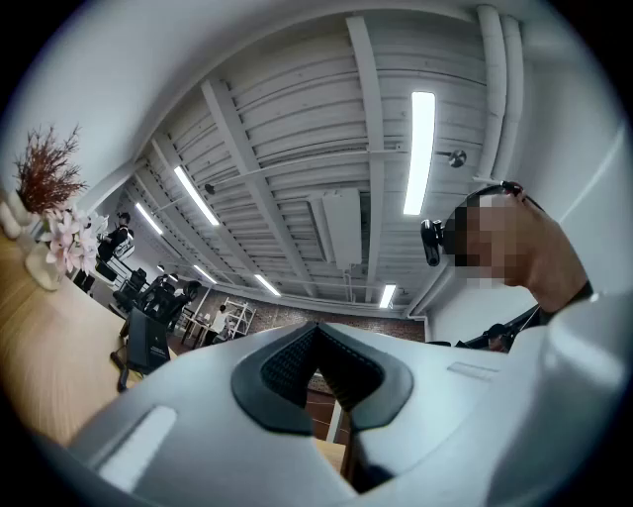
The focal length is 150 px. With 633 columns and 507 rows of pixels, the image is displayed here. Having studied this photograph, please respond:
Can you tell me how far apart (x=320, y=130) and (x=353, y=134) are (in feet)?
1.344

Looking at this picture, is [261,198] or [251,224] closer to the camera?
[261,198]

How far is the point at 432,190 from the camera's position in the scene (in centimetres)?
175.4

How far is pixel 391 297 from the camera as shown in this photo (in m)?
2.990

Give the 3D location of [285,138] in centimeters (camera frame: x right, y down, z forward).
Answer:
(-40.5, -154.6, 171.3)

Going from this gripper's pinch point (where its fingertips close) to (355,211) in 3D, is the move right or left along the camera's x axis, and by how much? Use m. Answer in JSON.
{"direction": "right", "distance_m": 0.549}

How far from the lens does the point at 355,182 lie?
2.012m

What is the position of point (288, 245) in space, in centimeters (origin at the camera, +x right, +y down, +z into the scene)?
(-56.5, -14.4, 308.0)

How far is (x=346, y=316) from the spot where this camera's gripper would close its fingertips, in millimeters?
4818

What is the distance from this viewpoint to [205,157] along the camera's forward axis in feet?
6.813

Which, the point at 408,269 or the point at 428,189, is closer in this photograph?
the point at 428,189

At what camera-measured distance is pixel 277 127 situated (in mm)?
1610

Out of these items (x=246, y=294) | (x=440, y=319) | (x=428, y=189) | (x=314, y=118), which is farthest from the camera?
(x=246, y=294)

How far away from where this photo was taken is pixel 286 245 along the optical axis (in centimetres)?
301.5

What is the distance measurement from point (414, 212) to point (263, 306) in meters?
5.309

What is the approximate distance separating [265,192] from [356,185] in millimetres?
1447

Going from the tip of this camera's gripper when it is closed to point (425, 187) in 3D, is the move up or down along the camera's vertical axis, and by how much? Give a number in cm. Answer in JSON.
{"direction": "up", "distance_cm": 69.5}

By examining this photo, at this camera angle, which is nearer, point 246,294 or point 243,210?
point 243,210

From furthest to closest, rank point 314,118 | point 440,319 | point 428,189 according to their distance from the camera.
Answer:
point 440,319 > point 428,189 > point 314,118

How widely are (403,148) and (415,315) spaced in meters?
4.277

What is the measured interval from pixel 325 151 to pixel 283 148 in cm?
60.8

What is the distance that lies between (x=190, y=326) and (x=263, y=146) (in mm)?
5088

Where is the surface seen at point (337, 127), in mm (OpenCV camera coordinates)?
(274, -1523, 1494)

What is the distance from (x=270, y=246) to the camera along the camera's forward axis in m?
3.660

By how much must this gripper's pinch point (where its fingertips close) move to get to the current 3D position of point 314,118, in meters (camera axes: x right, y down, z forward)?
(-0.023, -1.689, 1.349)

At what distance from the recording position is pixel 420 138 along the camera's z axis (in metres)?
0.921

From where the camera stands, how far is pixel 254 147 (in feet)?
6.133
